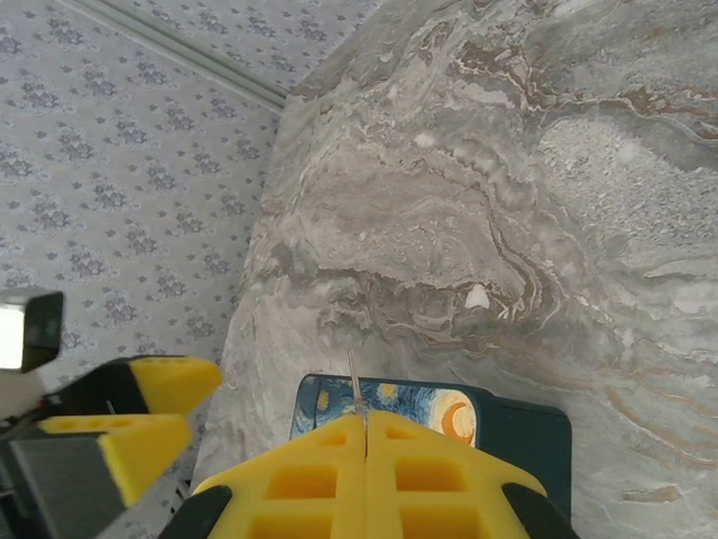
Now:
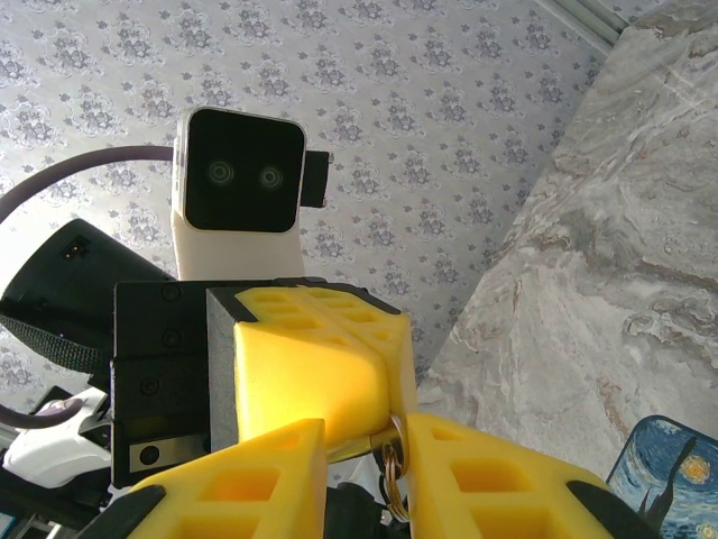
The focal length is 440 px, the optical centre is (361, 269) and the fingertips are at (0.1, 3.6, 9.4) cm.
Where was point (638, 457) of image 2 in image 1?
[301, 410]
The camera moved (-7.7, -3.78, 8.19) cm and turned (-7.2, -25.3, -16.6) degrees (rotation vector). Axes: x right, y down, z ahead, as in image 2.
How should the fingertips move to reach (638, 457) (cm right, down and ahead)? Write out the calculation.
Same point in image 1: (301, 410)
Lens distortion: small
Without the rotation = (301, 410) rotated by (7.2, 25.3, 16.6) degrees = (466, 359)
Parallax in x = 466 - 638 = -172 px
Pixels from centre = 466 - 361 = 105 px
Depth = (focal length * move right - pixels from centre * move ahead) / parallax = (440 * (-7.7) - 105 * 8.19) / (-172) = (-3388 - 859.95) / (-172) = -4247.95 / (-172) = 24.7 cm
Right of the camera ~ 15.8 cm
Down from the camera ~ 10.7 cm
From the fingertips = (right, down, depth) - fingertips = (15.8, 10.7, 24.7) - (0.1, 3.6, 9.4) = (15.7, 7.1, 15.3) cm
Is that point where the fingertips would close? no
